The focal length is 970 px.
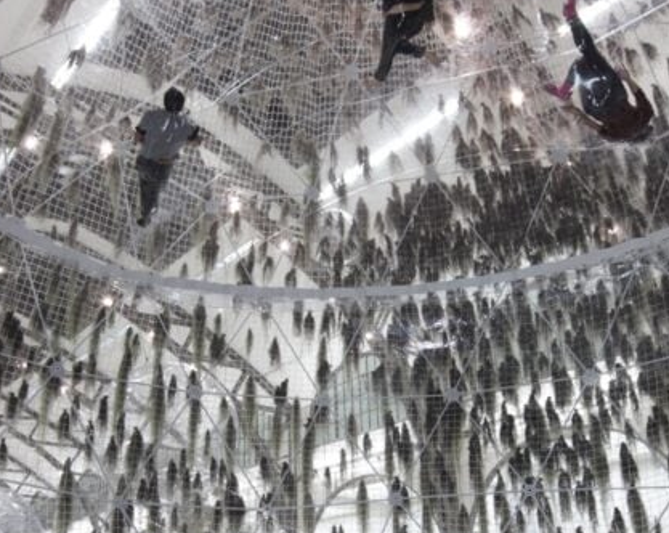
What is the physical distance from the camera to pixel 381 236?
1496 cm

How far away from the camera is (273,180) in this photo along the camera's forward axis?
14690mm

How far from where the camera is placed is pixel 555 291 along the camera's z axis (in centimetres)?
1427

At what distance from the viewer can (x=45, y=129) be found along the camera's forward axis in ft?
41.7

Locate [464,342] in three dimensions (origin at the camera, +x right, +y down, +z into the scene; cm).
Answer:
(197, 116, 1478)

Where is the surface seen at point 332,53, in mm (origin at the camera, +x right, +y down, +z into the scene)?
(-26, -2987, 14058)

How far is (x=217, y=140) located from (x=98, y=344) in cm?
337

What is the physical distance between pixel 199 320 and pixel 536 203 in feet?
17.1

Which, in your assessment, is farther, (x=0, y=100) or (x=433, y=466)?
(x=433, y=466)

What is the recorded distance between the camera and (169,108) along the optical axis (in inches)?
448

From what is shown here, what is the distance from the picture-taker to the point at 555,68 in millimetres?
13605

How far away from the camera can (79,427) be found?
12.9 meters

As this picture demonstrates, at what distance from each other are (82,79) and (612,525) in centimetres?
925

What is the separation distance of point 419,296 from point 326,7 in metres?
4.39

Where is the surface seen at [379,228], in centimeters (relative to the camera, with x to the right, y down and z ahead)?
(68, -56, 1495)

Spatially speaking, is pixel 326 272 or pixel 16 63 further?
pixel 326 272

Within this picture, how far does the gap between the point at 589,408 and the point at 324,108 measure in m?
5.78

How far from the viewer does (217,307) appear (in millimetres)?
14531

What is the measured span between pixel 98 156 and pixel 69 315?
2187 mm

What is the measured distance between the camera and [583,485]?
13516 millimetres
